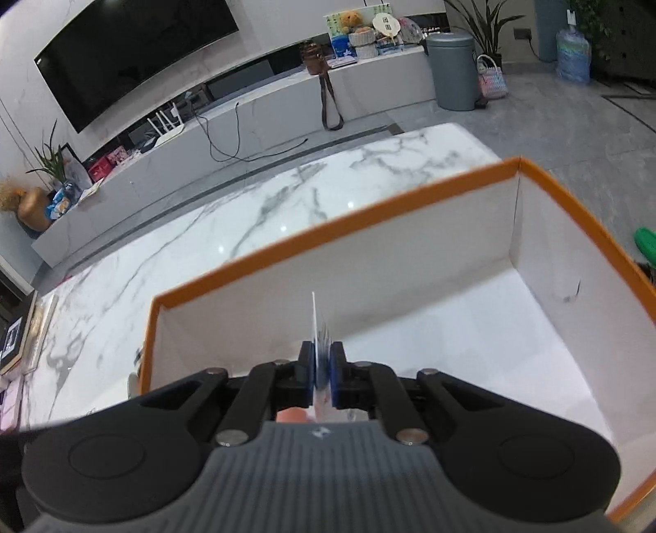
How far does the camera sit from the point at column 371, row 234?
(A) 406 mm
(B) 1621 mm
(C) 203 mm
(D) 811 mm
C
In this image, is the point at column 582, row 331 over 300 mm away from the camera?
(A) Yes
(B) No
B
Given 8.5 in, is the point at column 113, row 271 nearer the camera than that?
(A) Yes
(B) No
B
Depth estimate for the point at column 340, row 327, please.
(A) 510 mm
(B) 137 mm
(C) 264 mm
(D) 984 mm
C
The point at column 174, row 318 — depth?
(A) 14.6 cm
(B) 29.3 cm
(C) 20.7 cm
C
